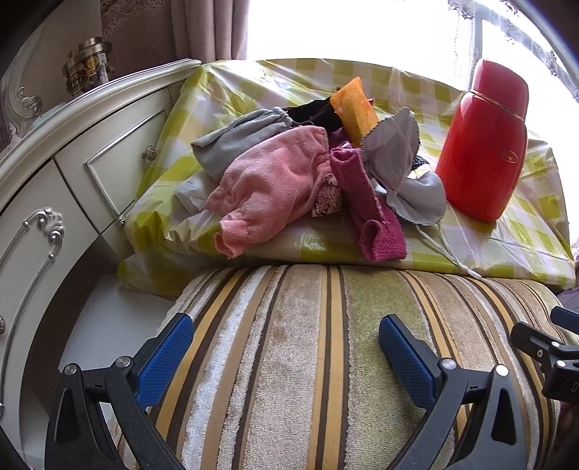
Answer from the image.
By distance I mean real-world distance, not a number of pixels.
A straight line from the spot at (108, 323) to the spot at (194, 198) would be 26.4 cm long.
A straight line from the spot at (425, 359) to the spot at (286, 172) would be 18.2 cm long.
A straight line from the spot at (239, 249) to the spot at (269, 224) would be 3.4 cm long.
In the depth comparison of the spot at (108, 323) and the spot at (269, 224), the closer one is the spot at (269, 224).
